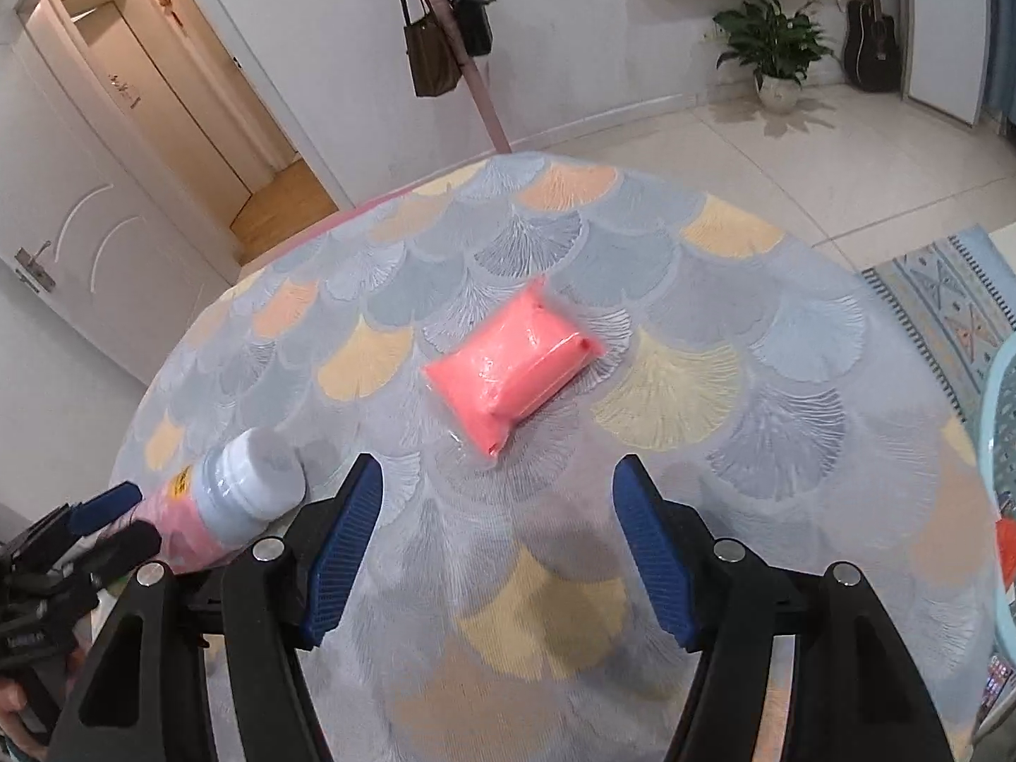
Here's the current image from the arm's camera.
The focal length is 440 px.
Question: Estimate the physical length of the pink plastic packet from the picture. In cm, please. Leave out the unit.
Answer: 5

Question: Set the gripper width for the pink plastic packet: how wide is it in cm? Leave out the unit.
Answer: 4

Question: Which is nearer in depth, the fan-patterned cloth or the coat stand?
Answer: fan-patterned cloth

